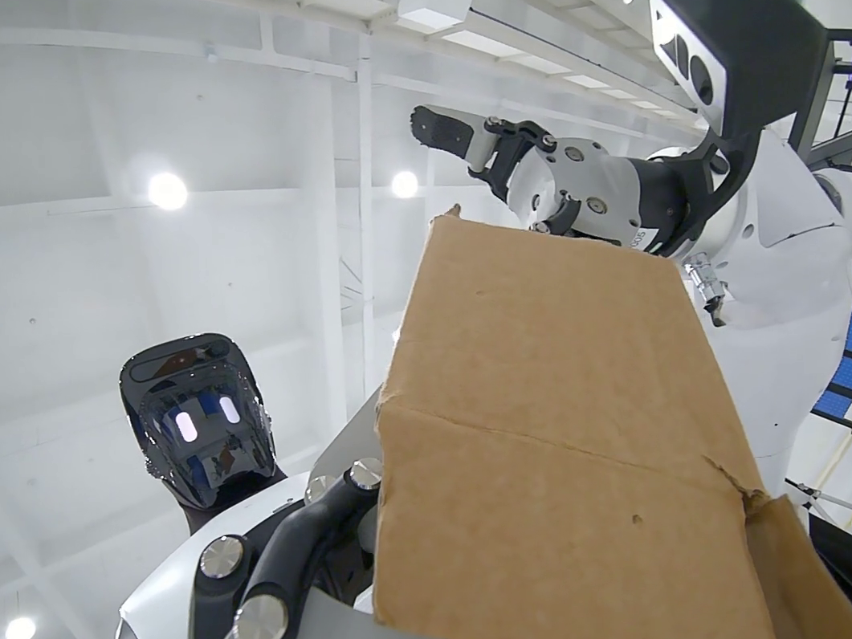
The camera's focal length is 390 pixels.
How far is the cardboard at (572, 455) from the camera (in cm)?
7.1
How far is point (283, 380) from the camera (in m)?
4.265
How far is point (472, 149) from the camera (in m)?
0.224
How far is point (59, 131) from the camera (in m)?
2.559
